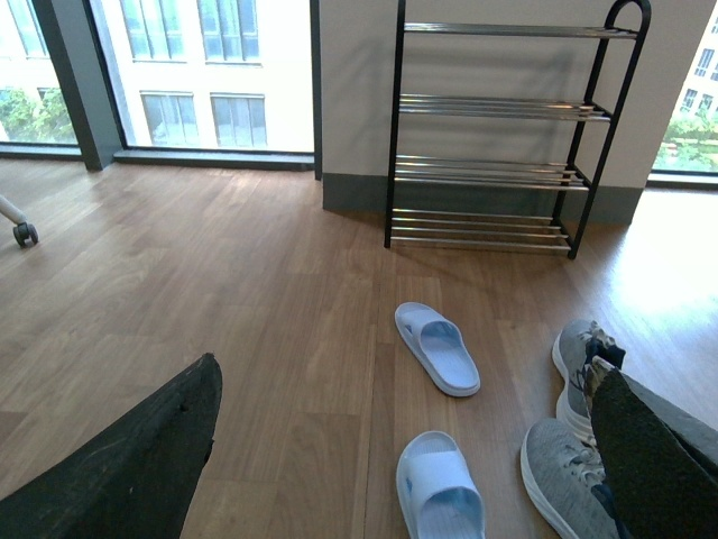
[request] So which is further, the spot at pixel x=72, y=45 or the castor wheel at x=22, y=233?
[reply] the spot at pixel x=72, y=45
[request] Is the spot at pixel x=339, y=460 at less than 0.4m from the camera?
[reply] no
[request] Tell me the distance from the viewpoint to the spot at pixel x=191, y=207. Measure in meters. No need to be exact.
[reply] approx. 1.42m
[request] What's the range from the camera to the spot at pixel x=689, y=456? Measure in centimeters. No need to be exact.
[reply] approx. 7cm
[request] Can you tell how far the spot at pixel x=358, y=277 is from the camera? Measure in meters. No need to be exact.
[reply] approx. 1.06m
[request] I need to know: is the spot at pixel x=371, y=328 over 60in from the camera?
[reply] no
